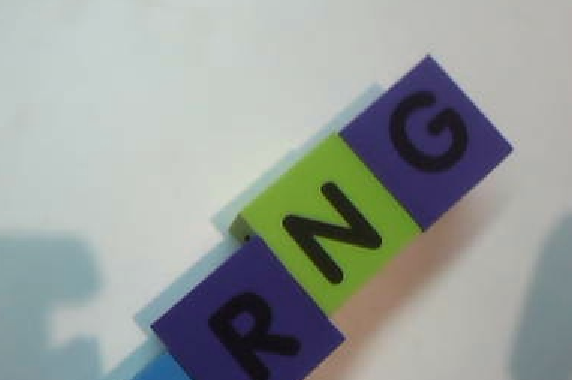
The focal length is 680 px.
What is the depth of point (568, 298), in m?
0.31
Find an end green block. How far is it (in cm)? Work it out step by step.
Position in the image: (333, 225)
Opposite edges: (279, 178), (371, 276)
Span in the image = √((371 - 279)² + (276 - 178)²) = 134 px
True span ≈ 5.0 cm
Distance = focal length × true span / span in the image = 680 × 5.0 / 134 = 25.4 cm
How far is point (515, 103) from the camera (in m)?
0.32
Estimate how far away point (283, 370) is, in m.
0.24
